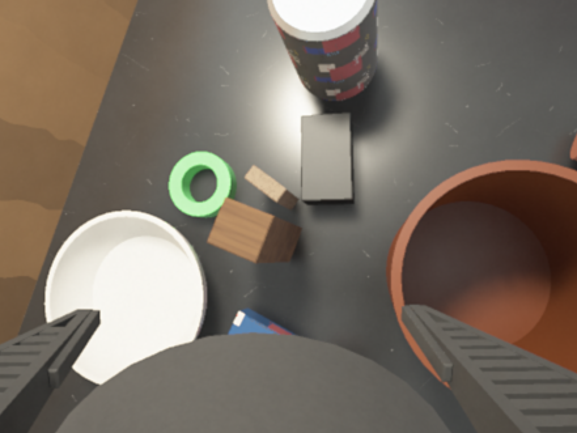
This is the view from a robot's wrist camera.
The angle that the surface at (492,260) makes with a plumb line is 90 degrees.
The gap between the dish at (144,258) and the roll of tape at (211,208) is 0.017 meters.
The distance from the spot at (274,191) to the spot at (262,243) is 0.065 meters.
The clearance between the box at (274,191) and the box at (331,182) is 0.006 meters.
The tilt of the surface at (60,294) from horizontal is 78 degrees.
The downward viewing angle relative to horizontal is 79 degrees.
